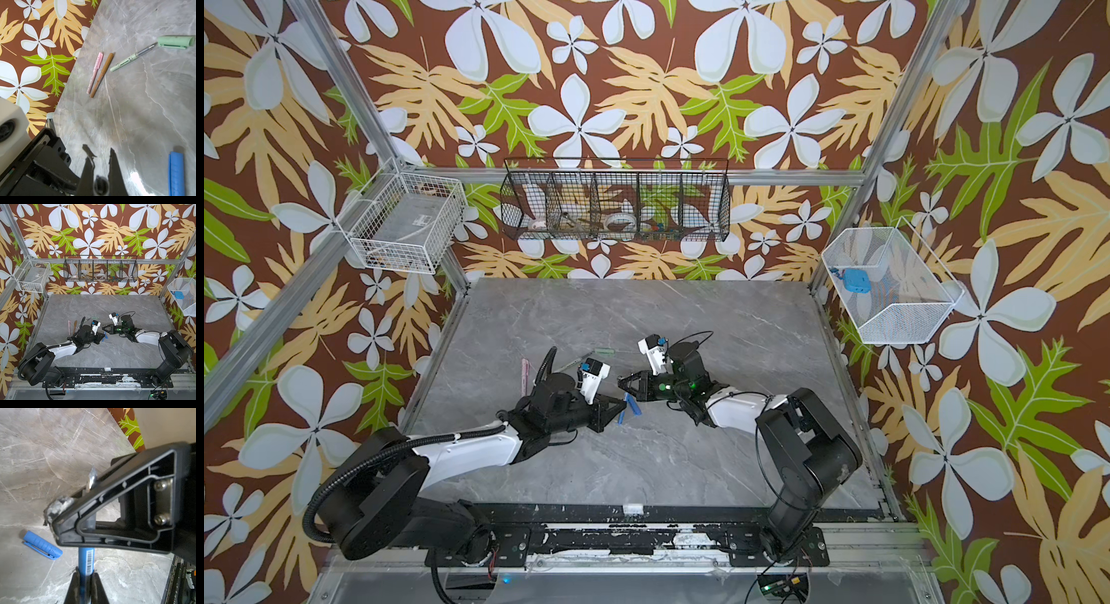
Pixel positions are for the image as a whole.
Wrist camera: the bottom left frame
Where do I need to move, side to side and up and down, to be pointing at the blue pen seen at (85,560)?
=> 0.1 cm to the right and 1.8 cm up
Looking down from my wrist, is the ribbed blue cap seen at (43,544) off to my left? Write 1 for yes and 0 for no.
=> 1
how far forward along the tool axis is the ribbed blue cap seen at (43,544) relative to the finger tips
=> 7.4 cm
